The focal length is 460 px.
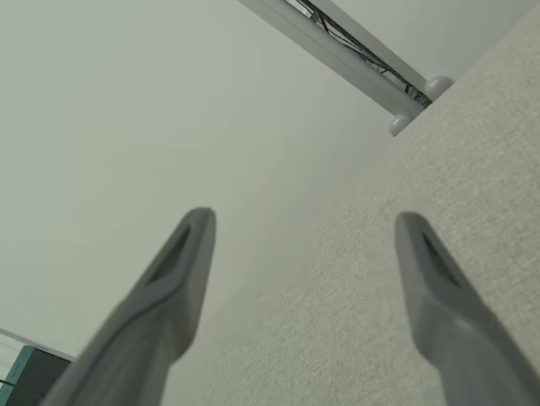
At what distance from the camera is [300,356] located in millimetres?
322

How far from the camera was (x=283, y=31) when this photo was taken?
0.630 meters

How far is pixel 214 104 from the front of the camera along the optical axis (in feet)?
2.345

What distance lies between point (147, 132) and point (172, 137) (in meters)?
0.041

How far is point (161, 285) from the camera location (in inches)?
3.33

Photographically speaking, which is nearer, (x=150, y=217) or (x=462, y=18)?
(x=462, y=18)

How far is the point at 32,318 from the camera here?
1.117m

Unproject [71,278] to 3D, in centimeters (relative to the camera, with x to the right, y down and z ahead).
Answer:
(-42.3, 16.1, 101.1)

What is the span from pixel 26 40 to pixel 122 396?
760 millimetres

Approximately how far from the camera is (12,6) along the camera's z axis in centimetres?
66.3

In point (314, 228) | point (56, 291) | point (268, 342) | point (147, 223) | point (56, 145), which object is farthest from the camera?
point (56, 291)

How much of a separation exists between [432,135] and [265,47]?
38.0 centimetres

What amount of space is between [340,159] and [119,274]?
1.777ft

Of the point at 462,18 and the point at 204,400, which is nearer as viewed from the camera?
the point at 204,400

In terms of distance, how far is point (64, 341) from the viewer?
116.6 centimetres

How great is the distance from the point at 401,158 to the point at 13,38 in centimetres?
62.5

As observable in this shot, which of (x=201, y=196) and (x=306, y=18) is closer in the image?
(x=306, y=18)

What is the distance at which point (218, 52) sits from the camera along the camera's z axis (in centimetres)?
66.4

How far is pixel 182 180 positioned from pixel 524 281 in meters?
0.679

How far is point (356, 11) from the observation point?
60.4 centimetres

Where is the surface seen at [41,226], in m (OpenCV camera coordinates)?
(-0.444, 0.045, 0.925)

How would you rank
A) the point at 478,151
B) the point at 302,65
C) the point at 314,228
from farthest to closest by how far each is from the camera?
the point at 302,65, the point at 314,228, the point at 478,151

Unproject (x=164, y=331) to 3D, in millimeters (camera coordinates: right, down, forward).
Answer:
(-18, 22, 79)
